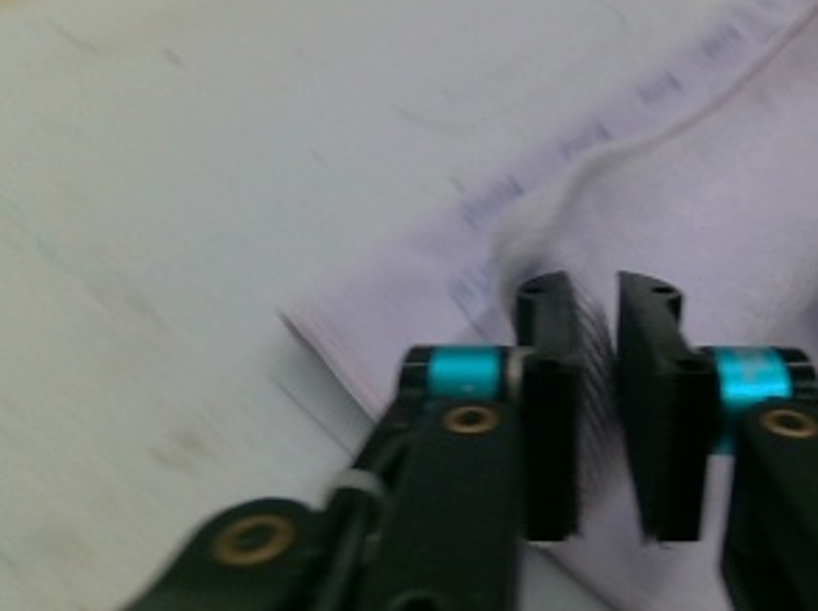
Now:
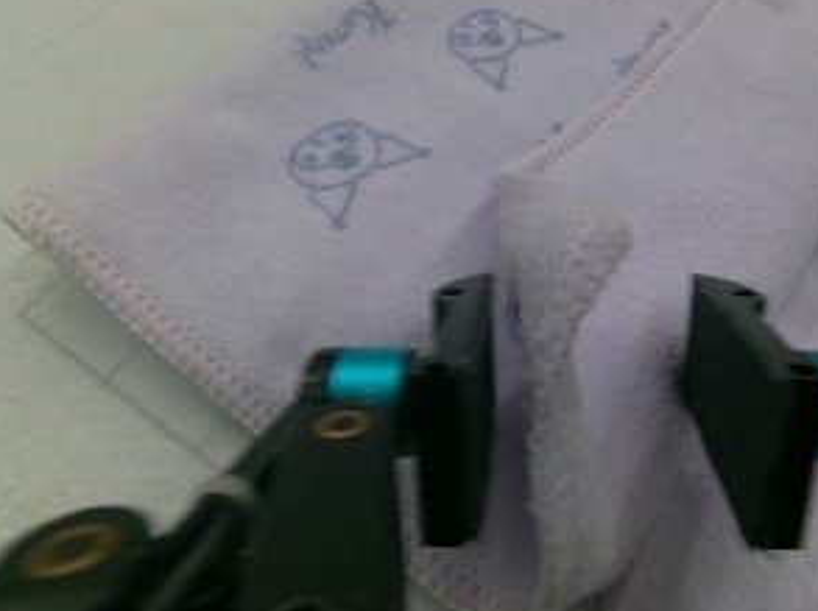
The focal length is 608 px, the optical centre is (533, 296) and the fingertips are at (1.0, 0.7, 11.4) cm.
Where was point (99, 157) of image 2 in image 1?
[338, 279]
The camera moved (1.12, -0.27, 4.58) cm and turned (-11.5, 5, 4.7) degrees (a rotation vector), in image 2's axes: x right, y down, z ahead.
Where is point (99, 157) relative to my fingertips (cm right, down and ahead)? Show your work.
Match in image 1: (338, 279)
Lens distortion: small
Corrected for the turn = (338, 279) rotated by (11.5, -5, -4.7) degrees = (266, 171)
Disparity in x = 266 - 99 = 167 px
Pixels from centre = 266 - 533 = -267 px
Depth = (focal length × move right - pixels from centre × move ahead) / disparity = (608 × 1.12 - (-267) × 4.58) / 167 = (680.96 - (-1222.86)) / 167 = 1903.82 / 167 = 11.4 cm
Right of the camera = (x - centre x) × depth / focal length = (99 - 533) × 11.4 / 608 = -8.1 cm
Down from the camera = (y - centre y) × depth / focal length = (157 - 296) × 11.4 / 608 = -2.6 cm
Offset = (right, down, depth) - fingertips = (-8.1, -2.6, 11.4) - (1.0, 0.7, 11.4) = (-9.1, -3.3, 0.0) cm
Between the fingers? no
